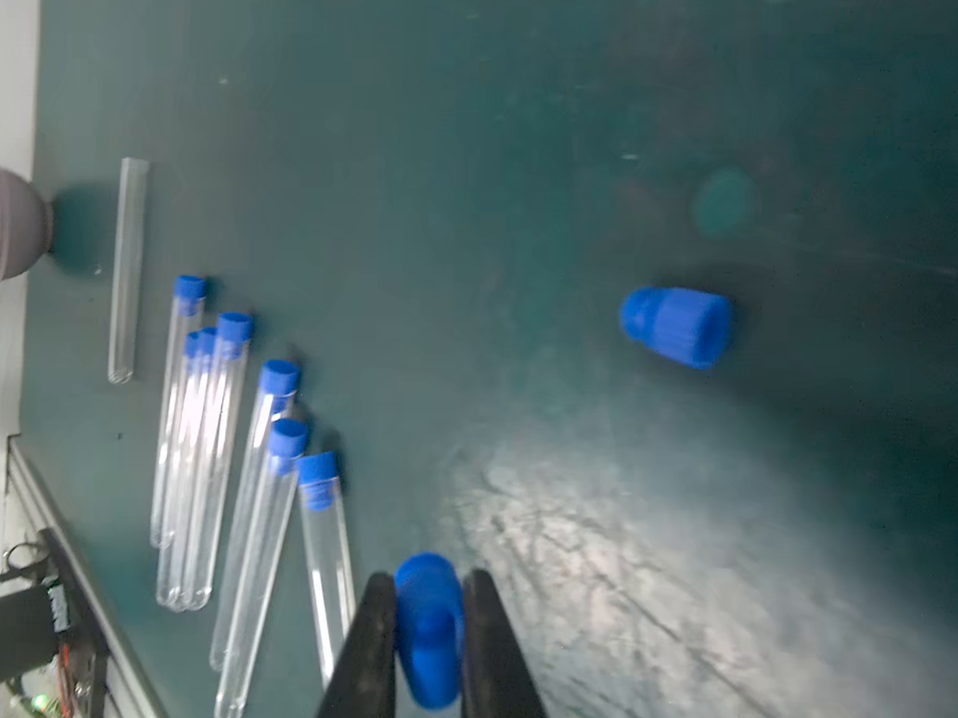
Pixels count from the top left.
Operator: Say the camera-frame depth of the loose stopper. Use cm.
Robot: around 12 cm
